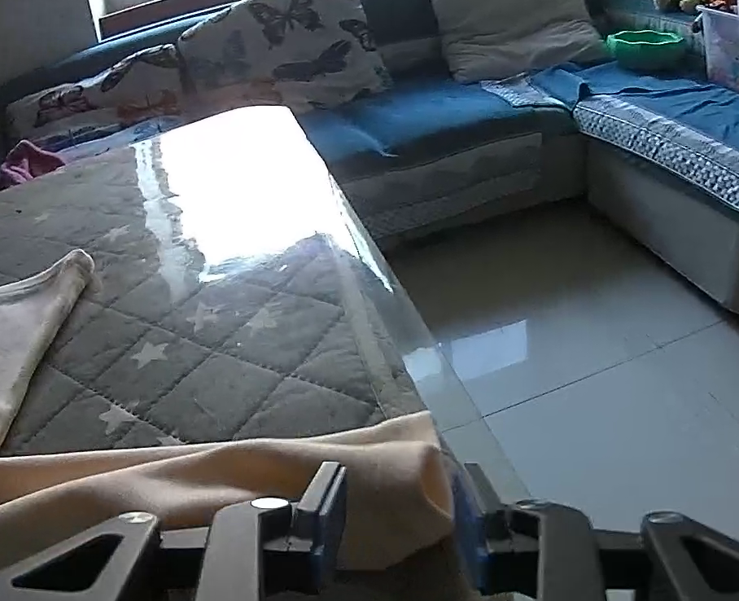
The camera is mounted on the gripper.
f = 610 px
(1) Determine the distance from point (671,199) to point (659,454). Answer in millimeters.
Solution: about 662 mm
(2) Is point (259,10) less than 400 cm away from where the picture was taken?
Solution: yes
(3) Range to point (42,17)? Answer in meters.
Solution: about 1.744 m
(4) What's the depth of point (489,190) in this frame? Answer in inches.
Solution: about 64.8 in
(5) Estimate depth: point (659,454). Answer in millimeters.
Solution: about 1017 mm
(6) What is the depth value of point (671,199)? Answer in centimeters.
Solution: about 134.3 cm
